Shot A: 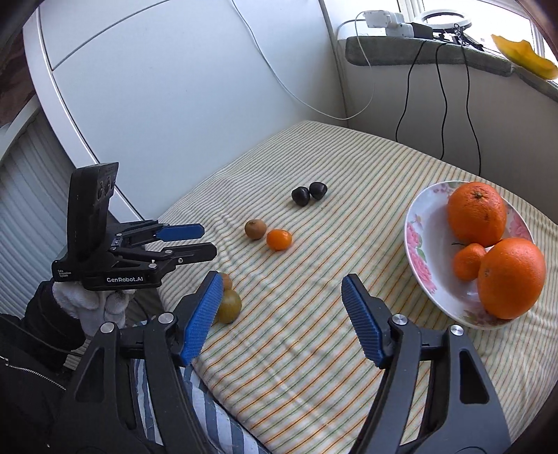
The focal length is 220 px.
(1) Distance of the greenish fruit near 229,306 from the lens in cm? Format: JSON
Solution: {"answer_cm": 19.0}
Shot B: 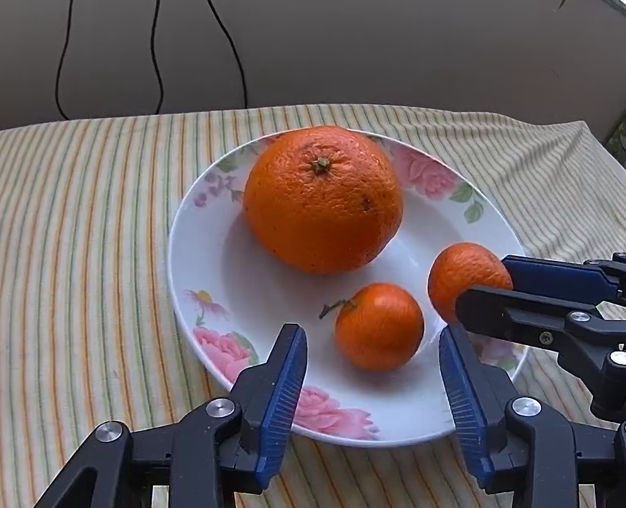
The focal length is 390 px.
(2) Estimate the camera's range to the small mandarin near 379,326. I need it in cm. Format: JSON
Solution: {"answer_cm": 14.9}
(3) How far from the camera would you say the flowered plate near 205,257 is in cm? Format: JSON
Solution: {"answer_cm": 17.0}
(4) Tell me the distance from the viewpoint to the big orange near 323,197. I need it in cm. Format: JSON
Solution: {"answer_cm": 15.6}
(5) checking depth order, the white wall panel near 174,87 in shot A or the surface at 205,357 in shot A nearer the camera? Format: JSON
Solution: {"answer": "surface at 205,357 in shot A"}
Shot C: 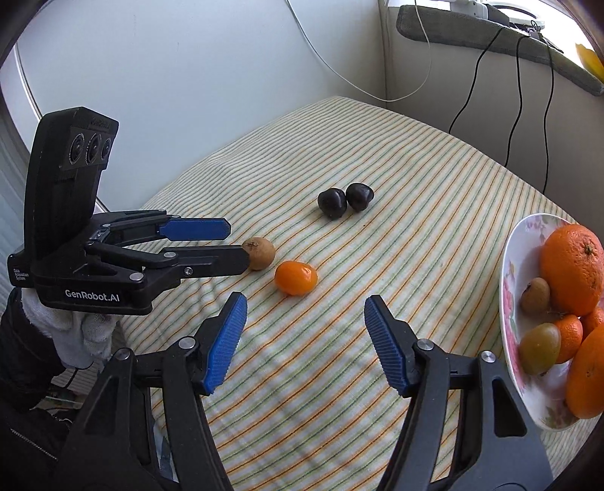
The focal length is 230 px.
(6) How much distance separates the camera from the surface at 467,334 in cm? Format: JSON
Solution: {"answer_cm": 11.9}
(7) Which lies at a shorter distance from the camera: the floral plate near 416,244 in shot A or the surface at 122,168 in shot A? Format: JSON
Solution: {"answer": "floral plate near 416,244 in shot A"}
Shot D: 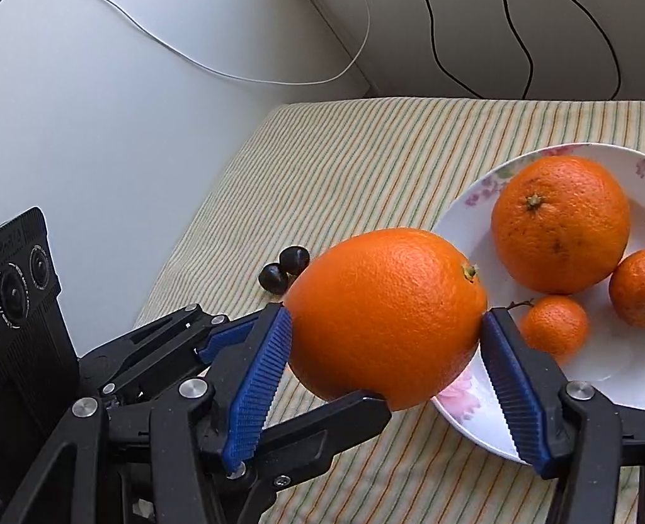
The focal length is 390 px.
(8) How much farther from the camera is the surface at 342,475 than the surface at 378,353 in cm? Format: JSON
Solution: {"answer_cm": 11.1}
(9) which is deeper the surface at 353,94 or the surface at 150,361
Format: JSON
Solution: {"answer": "surface at 353,94"}
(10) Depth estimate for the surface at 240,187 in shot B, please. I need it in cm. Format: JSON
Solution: {"answer_cm": 19.9}
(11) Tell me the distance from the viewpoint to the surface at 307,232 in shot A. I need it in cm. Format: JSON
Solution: {"answer_cm": 25.5}
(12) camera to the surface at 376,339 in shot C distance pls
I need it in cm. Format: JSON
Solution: {"answer_cm": 9.7}
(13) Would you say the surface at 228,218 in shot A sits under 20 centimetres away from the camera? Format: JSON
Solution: {"answer": false}
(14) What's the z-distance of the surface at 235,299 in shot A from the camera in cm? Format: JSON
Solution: {"answer_cm": 19.6}
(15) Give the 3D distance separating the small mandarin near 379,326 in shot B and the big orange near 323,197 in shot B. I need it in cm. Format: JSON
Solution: {"answer_cm": 5.6}
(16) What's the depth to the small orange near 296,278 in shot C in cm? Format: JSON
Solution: {"answer_cm": 15.2}
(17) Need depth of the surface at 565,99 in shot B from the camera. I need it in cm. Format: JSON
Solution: {"answer_cm": 54.2}
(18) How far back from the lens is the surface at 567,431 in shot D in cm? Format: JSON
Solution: {"answer_cm": 6.3}
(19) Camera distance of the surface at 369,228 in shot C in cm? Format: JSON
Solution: {"answer_cm": 18.9}
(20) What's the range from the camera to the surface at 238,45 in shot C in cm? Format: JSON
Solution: {"answer_cm": 23.9}
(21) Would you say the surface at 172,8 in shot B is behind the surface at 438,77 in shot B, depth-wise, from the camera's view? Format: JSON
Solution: {"answer": false}
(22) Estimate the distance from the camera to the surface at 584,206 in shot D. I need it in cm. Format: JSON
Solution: {"answer_cm": 14.2}
